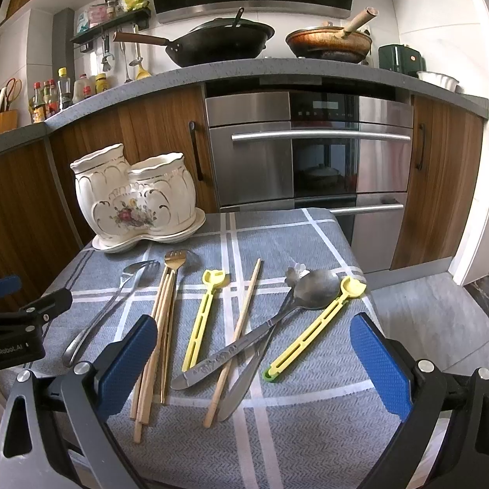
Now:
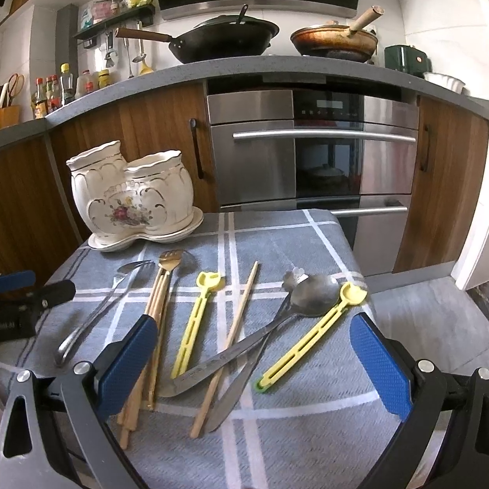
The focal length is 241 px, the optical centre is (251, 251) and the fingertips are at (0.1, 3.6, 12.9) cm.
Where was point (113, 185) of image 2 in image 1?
[117, 187]
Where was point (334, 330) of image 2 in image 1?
[336, 322]
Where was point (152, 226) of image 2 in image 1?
[155, 227]
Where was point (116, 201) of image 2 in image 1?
[120, 203]
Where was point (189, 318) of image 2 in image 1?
[196, 314]
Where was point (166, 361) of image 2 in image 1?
[177, 356]
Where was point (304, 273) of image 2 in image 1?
[306, 268]
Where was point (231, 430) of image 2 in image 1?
[242, 419]
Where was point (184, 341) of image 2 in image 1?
[193, 335]
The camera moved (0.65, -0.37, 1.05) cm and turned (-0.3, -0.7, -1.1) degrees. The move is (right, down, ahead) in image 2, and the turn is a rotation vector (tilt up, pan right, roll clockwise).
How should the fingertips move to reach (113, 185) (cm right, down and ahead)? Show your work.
Match in image 1: (117, 187)
Lens distortion: too large to triangulate
Depth by eye ≈ 26.1 cm
Right of the camera ≈ -17.5 cm
Down from the camera ≈ -8.4 cm
Offset = (right, down, depth) - fingertips = (-17.5, -8.4, 26.1) - (0.1, 3.6, 12.9) = (-17.6, -12.0, 13.2) cm
Is that point where the fingertips would close? no
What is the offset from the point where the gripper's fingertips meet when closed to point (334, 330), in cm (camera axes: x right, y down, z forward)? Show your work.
Match in image 1: (336, 322)
Lens distortion: small
With the camera's turn undone = (336, 322) rotated by (0.3, 0.7, 1.1) degrees = (338, 323)
Parallax in y = 323 - 330 = -7 px, too small to triangulate
Depth by eye ≈ 18.5 cm
Right of the camera ≈ 6.9 cm
Down from the camera ≈ 6.6 cm
Offset = (right, down, depth) - fingertips = (6.9, 6.6, 18.5) - (0.1, 3.6, 12.9) = (6.8, 3.0, 5.6) cm
Is that point where the fingertips would close? no
